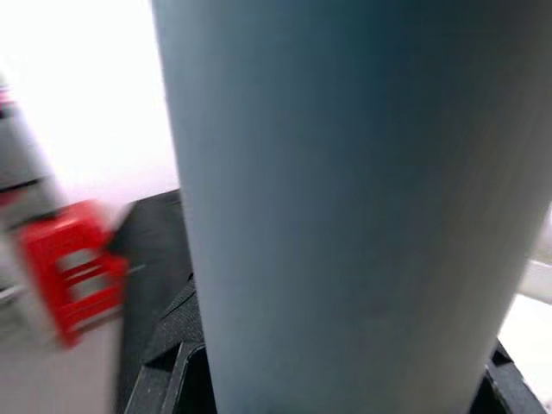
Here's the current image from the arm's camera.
[request] For the spot at [172, 316] and the leg at [345, 198], how much farther from the camera is the first (mm)? Answer in JSON.
[reply] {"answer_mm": 27}
[request] Tell me how far into the scene the spot at [549, 289] sits, measured from the camera. (Unit: mm) Answer in JSON.
[reply] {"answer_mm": 226}
[request] Say how far the spot at [150, 355] is from the leg at [345, 198]. (Unit: mm) Answer in JSON.
[reply] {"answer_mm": 47}
